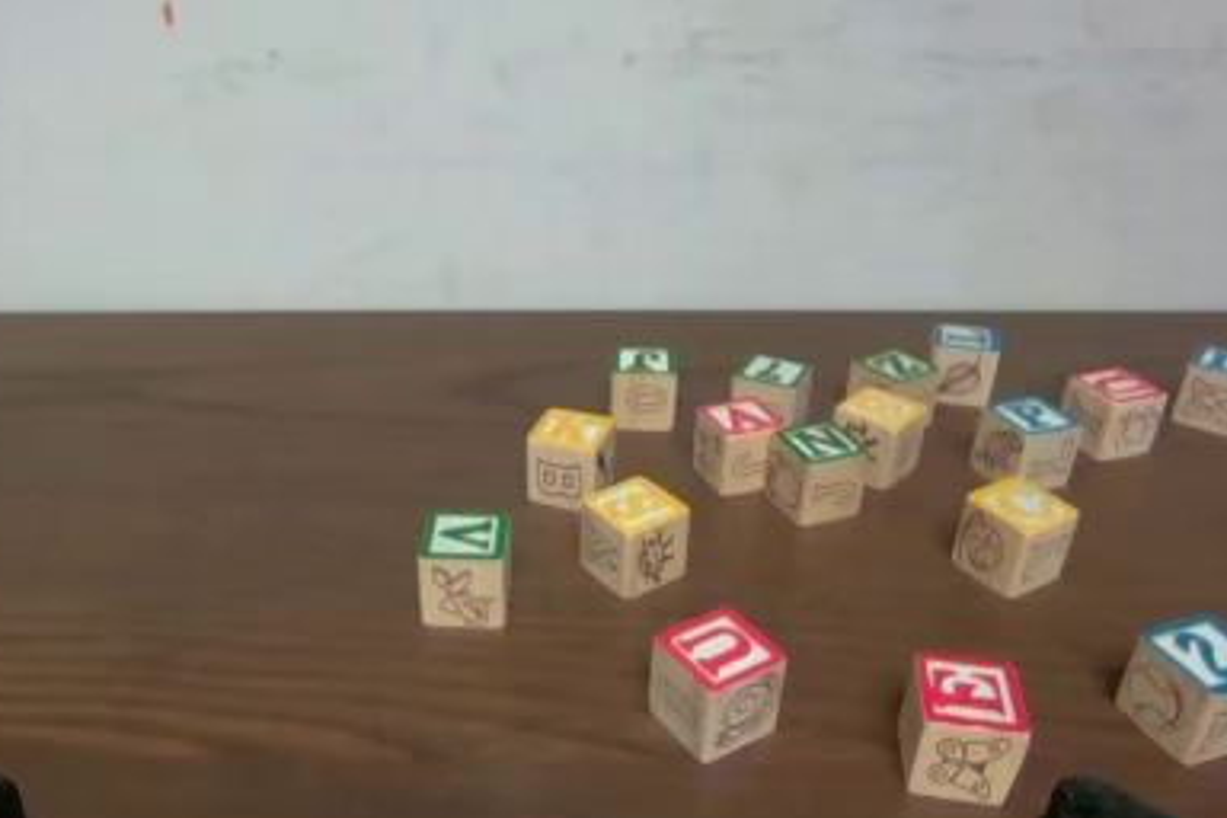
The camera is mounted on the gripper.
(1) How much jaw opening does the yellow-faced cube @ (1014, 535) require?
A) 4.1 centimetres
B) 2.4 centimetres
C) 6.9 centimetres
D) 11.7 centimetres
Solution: A
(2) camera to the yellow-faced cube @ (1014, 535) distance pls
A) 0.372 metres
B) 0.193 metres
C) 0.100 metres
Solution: A
